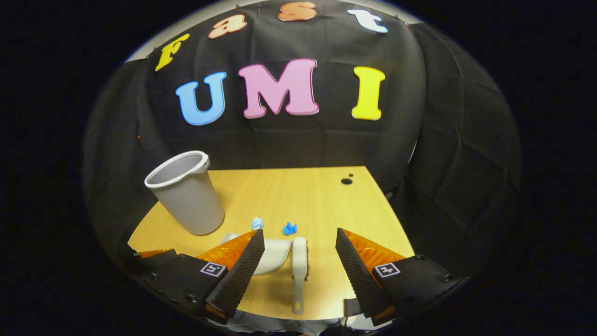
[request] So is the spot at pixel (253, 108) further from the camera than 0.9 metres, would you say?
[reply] no
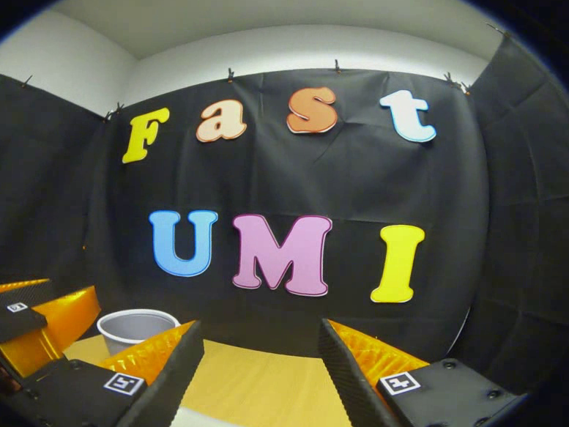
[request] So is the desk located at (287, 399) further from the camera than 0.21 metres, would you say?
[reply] yes
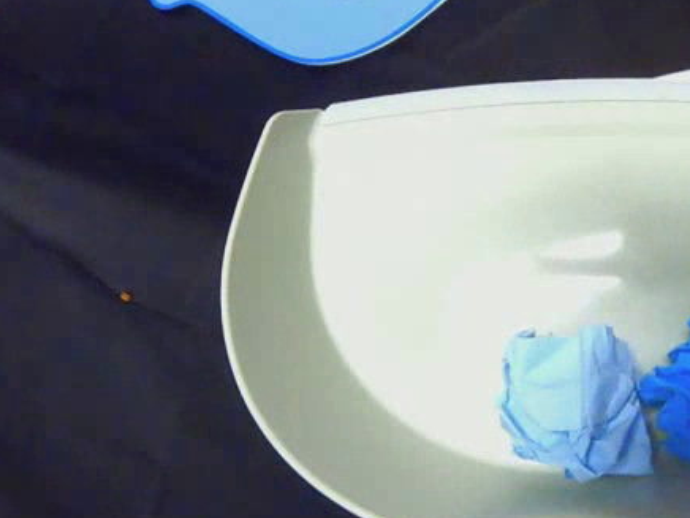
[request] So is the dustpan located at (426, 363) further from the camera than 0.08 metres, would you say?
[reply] yes
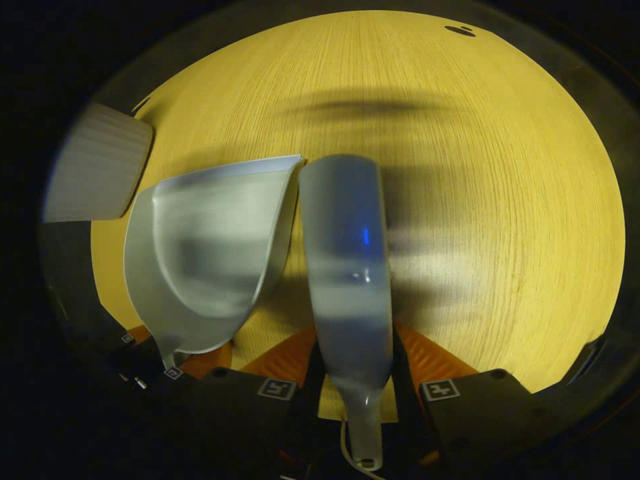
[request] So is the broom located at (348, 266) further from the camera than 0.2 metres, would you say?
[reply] no
